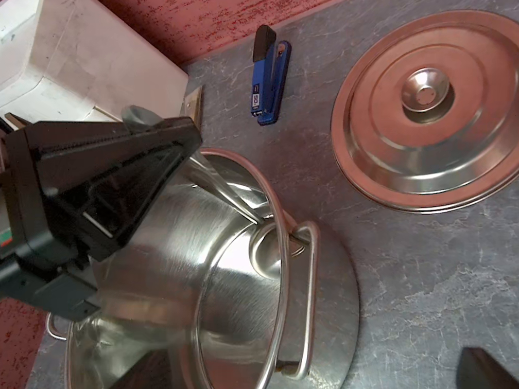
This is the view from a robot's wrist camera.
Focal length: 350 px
**Which way should the end effector shift to line up with the lid, left or right?**
Pretty sure it's right.

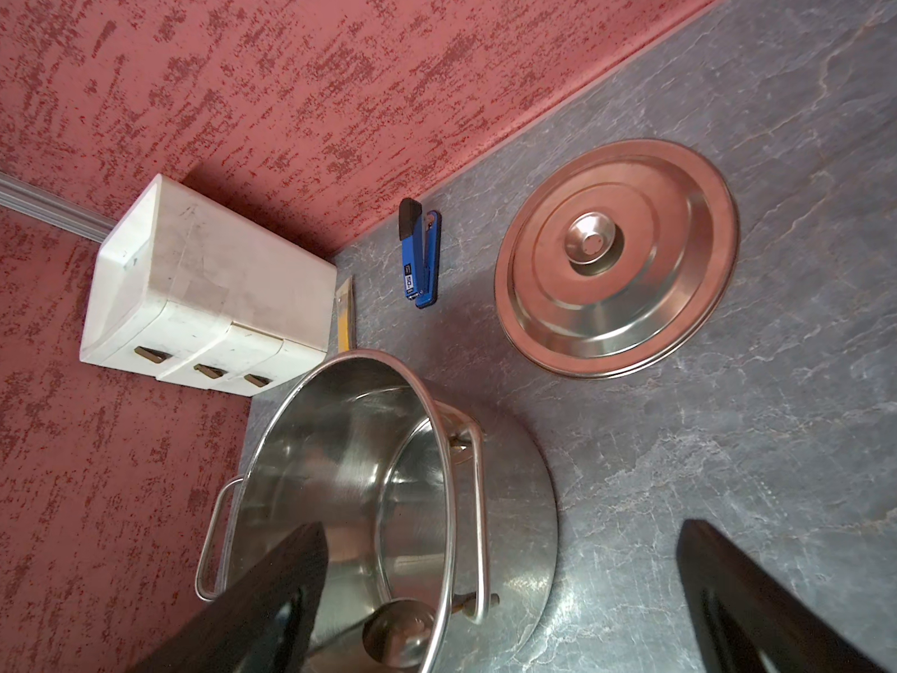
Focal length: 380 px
**Which way should the end effector shift to line up with the lid, left or right?**
Pretty sure it's right.

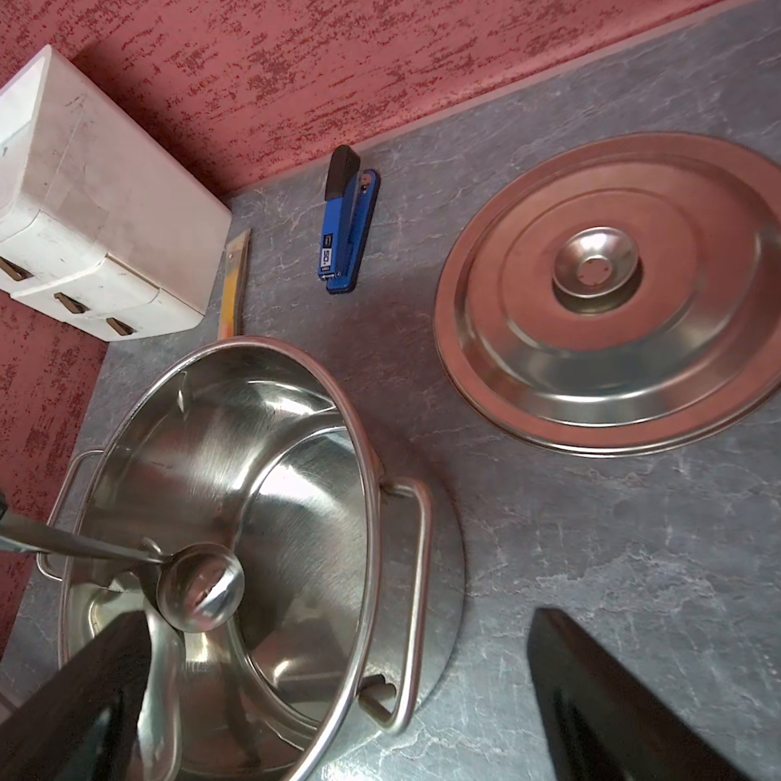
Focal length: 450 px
**Which way should the end effector shift to line up with the lid @ <630, 310>, left or right?**
Pretty sure it's right.

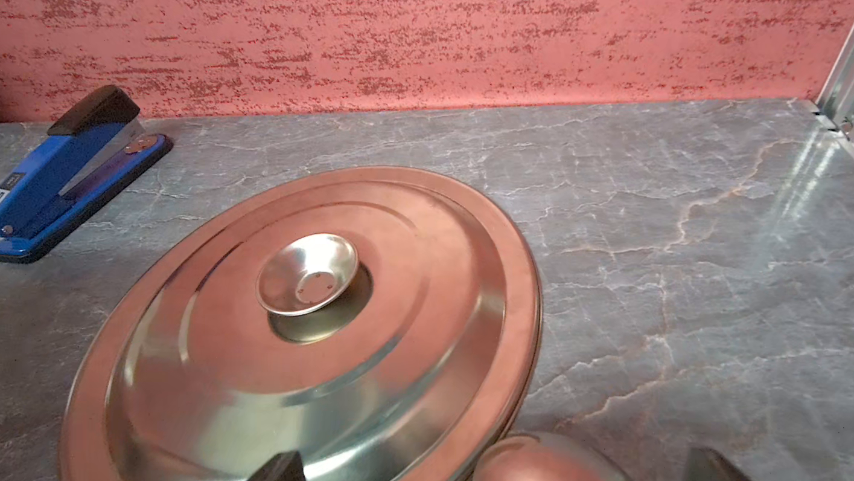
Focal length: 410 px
**Which way should the end effector shift to line up with the blue stapler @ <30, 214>, left or right?**
Pretty sure it's left.

